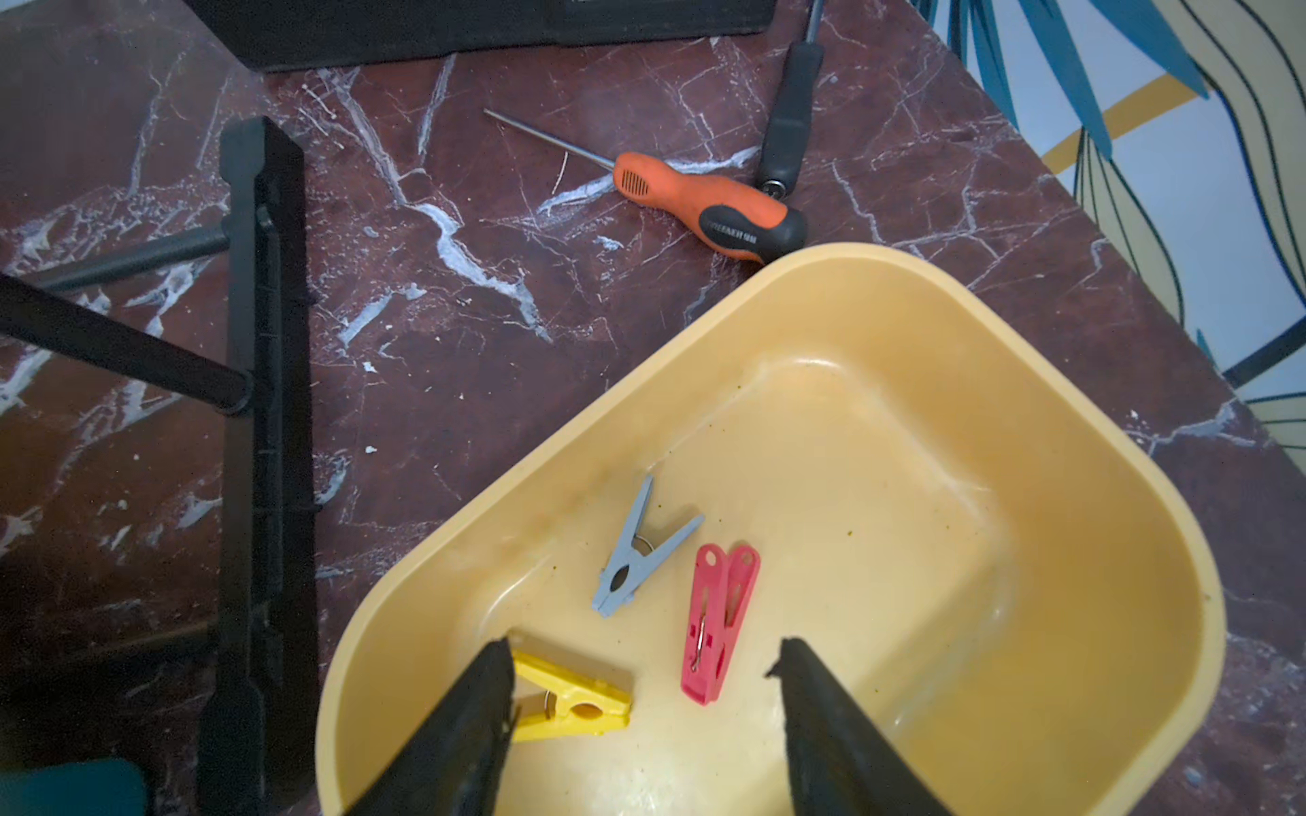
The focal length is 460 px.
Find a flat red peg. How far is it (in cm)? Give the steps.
Location: (715, 623)
Edge pixels: (689, 616), (741, 628)
Size in pixels = sqrt((741 - 689)^2 + (628 - 616)^2) = 53 px
Physical size ≈ 2.1 cm
Depth = focal length * physical size / size in pixels = 460 * 2.1 / 53 = 18.2 cm
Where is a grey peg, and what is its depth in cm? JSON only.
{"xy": [641, 546], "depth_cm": 19.6}
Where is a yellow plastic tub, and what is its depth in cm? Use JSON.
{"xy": [883, 296], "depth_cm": 17.1}
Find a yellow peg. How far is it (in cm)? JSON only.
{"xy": [573, 696], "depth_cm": 17.5}
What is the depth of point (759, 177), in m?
0.232
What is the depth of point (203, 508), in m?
0.221
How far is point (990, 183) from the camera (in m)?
0.240
